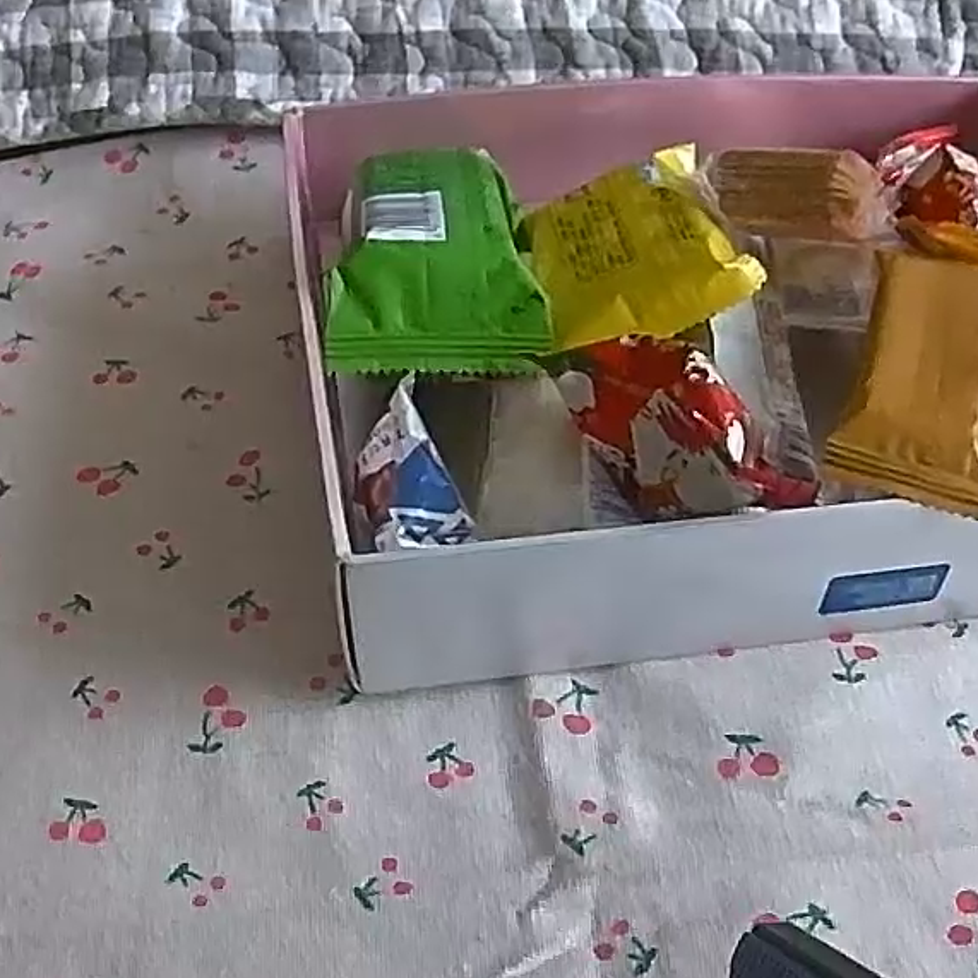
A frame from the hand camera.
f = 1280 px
Taking the snack box at (759, 576) as reference, the green pack appears on the left side in the photo.
The snack box at (759, 576) is the target; the vertical direction the green pack needs to travel in the image is down.
